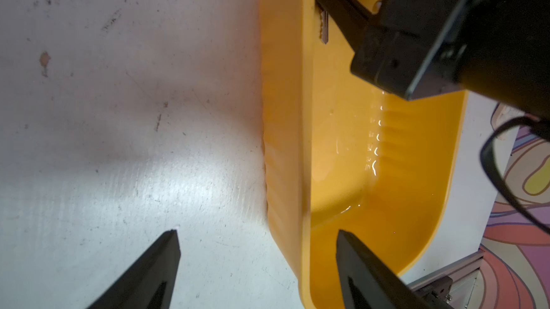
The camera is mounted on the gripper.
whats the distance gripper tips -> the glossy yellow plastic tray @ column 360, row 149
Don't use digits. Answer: One hundred sixty-six millimetres.
